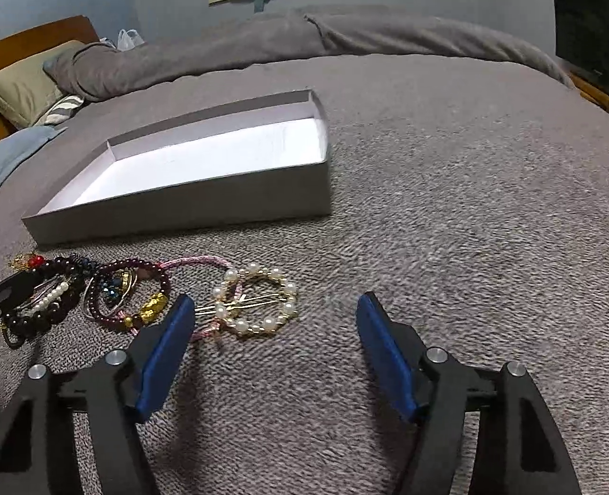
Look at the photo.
Q1. Who's closer to the camera, point x=91, y=181 or the box at x=192, y=210?
A1. the box at x=192, y=210

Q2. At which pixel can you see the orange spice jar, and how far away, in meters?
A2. can't see any orange spice jar

